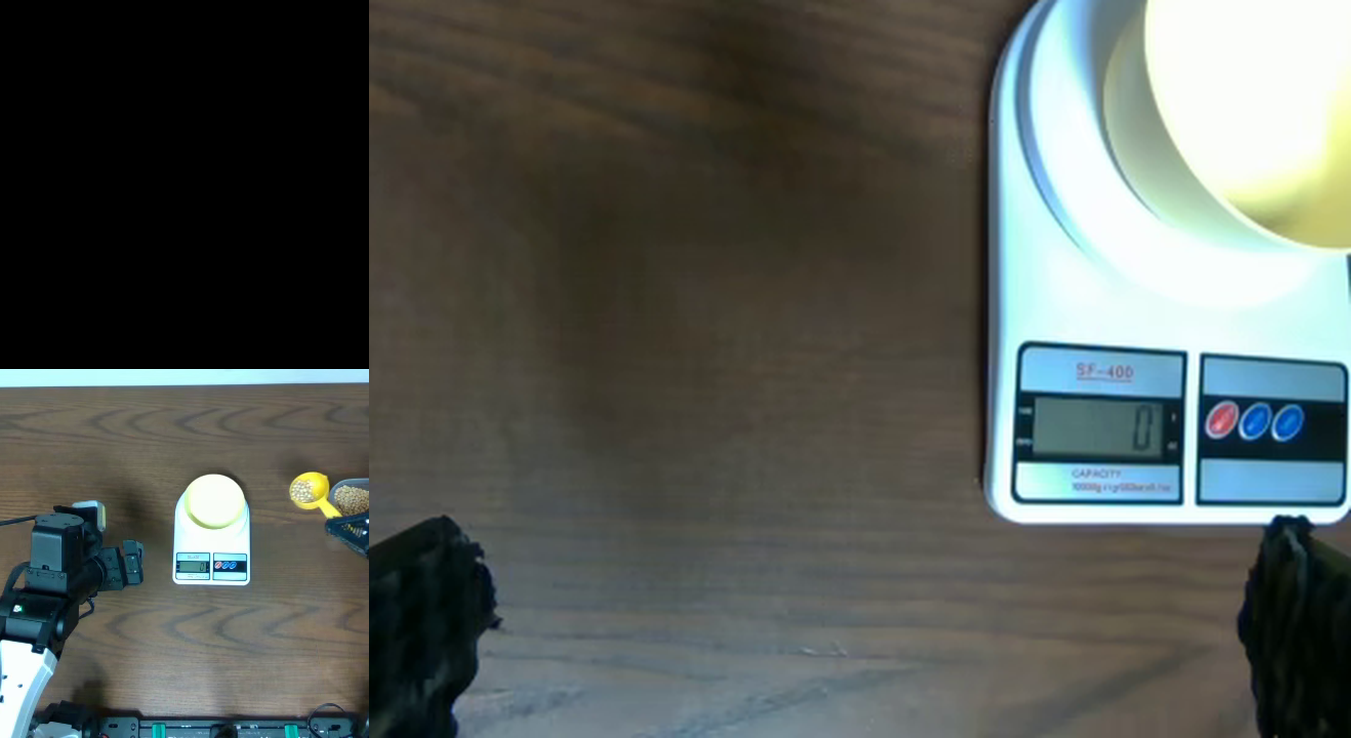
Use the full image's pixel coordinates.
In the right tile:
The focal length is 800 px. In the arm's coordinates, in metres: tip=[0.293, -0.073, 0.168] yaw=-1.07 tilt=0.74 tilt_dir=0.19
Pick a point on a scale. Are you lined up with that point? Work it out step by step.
Scale: pixel (1173, 432)
Going straight down, the gripper lands at: (725, 522)
Error right in the image ~ 0.158 m
Error up in the image ~ 0.032 m
Image right, in the arm's axes = (cos(yaw), sin(yaw)) = (cos(-1.07), sin(-1.07)) = (0.480, -0.877)
Image up, in the arm's axes = (-sin(yaw), cos(yaw)) = (0.877, 0.480)
Move = error right * image right + error up * image up = 0.158 * (0.480, -0.877) + 0.032 * (0.877, 0.480) = (0.104, -0.123) m
Goal = tip + move = (0.293, -0.073) + (0.104, -0.123) = (0.397, -0.196) m
Distance to move = sqrt(0.104**2 + (-0.123)**2) = 0.161 m
Lined up (within 0.02 m)? 0.161 >= 0.02, so no
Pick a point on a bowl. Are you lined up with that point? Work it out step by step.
Bowl: pixel (1295, 77)
Going straight down, the gripper lands at: (725, 522)
Error right in the image ~ 0.201 m
Error up in the image ~ 0.165 m
Image right, in the arm's axes = (cos(yaw), sin(yaw)) = (cos(-1.07), sin(-1.07)) = (0.480, -0.877)
Image up, in the arm's axes = (-sin(yaw), cos(yaw)) = (0.877, 0.480)
Move = error right * image right + error up * image up = 0.201 * (0.480, -0.877) + 0.165 * (0.877, 0.480) = (0.241, -0.097) m
Goal = tip + move = (0.293, -0.073) + (0.241, -0.097) = (0.534, -0.170) m
Distance to move = sqrt(0.241**2 + (-0.097)**2) = 0.260 m
Lined up (within 0.02 m)? 0.260 >= 0.02, so no
